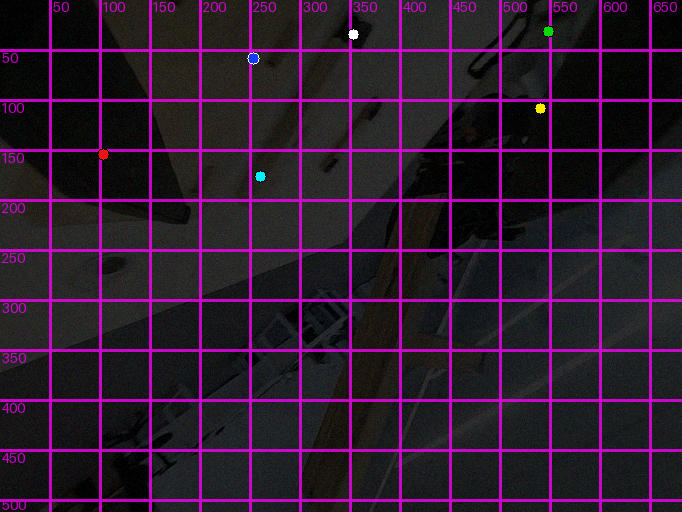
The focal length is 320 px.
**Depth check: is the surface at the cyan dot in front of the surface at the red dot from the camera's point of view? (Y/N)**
N.

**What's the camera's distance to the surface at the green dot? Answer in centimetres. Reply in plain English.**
Its depth is about 31.4 cm.

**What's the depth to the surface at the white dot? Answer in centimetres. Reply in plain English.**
Its depth is about 30.4 cm.

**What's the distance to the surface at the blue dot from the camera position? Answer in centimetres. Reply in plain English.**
About 23.7 cm from the camera.

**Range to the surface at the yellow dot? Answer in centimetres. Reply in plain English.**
Around 7.5 cm.

